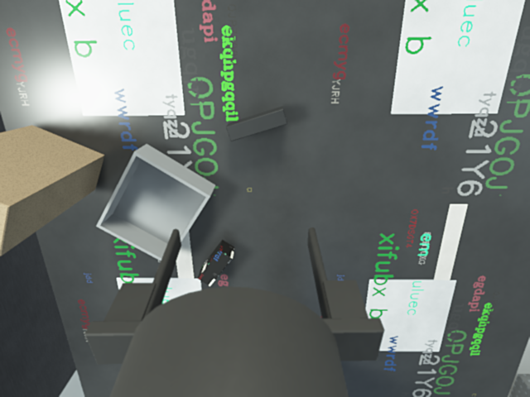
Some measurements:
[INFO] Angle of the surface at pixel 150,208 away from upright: 90 degrees
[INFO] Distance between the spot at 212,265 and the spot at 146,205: 4 inches
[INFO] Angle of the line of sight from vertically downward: 22 degrees
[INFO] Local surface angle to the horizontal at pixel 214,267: 1 degree
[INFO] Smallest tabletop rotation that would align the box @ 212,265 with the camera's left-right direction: 54 degrees
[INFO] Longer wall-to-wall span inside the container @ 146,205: 4 inches
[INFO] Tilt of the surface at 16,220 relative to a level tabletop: 90 degrees
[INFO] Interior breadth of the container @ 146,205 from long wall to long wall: 3 inches
